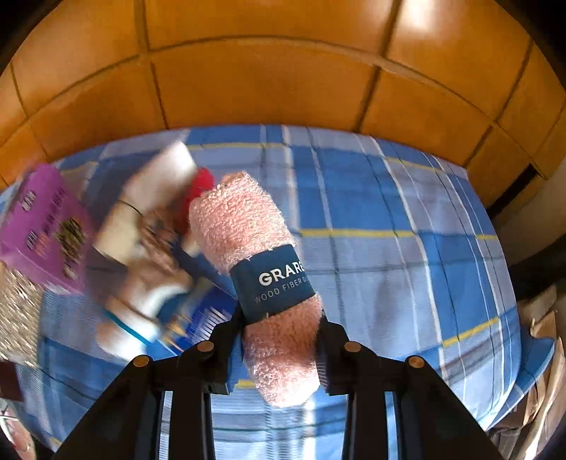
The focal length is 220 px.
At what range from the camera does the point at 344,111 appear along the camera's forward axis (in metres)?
0.339

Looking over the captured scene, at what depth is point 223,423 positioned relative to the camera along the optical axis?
140 millimetres

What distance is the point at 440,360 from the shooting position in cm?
17.7

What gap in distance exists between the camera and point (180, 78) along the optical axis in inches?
10.12

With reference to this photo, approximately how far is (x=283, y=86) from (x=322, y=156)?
14.8 cm

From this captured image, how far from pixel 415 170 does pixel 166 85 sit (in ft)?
1.565

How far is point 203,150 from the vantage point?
0.962ft

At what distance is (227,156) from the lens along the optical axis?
0.951 ft

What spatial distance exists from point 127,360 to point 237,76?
418 mm

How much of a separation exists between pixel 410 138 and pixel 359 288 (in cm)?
38.6

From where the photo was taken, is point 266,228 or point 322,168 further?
point 322,168

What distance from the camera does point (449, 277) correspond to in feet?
0.759

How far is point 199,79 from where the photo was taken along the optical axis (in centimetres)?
26.8

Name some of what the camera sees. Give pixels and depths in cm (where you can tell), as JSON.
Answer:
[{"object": "dark blue paper band", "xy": [262, 254]}, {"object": "purple box", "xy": [39, 226]}, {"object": "white roll", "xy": [159, 176], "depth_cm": 21.1}, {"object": "red soft toy", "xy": [198, 187], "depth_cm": 22.4}, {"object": "dark blue tissue pack", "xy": [202, 311], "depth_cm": 16.7}]

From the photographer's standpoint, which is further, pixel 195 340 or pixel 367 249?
pixel 367 249

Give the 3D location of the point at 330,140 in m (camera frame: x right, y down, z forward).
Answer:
(0.090, -0.183, 0.333)

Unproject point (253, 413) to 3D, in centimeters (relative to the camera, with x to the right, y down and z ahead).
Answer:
(-2.2, 14.4, 14.8)

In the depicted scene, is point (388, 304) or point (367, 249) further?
point (367, 249)
